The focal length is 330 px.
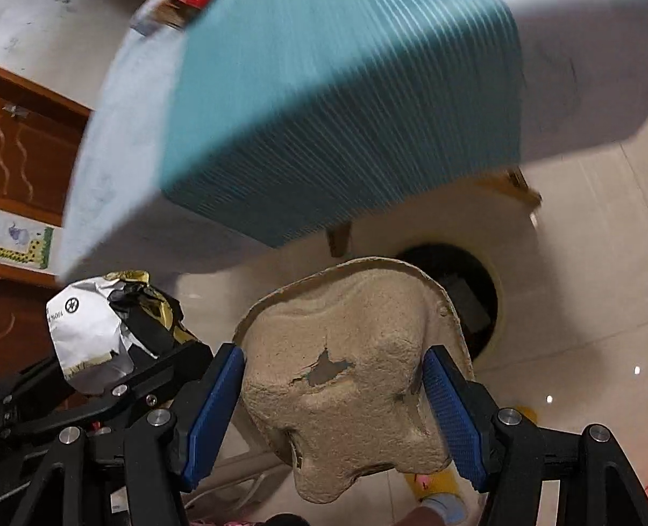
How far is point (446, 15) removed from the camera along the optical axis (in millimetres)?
119

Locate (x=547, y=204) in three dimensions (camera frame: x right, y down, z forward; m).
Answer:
(0.488, -0.130, 0.597)

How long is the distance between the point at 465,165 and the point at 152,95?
0.934 ft

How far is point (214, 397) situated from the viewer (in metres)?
0.084

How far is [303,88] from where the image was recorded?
15.0cm

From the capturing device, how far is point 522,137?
0.610 feet

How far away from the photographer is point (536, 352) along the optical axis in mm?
571

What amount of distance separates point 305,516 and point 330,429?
0.903 m

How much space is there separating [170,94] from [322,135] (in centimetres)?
16.1

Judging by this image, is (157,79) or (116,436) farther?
(157,79)

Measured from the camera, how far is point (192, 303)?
1084 mm

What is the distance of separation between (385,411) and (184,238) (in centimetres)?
21.9

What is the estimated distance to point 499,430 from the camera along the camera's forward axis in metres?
0.066

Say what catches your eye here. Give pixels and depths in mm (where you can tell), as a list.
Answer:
- brown moulded-pulp cup carrier [346, 386]: 101 mm
- pale tiled floor [614, 279]
- round bin [475, 300]

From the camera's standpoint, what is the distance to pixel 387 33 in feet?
0.432

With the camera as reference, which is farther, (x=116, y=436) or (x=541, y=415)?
(x=541, y=415)

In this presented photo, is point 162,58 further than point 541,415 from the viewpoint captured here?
No

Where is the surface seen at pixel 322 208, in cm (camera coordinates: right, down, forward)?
(-0.1, -4.0, 24.2)
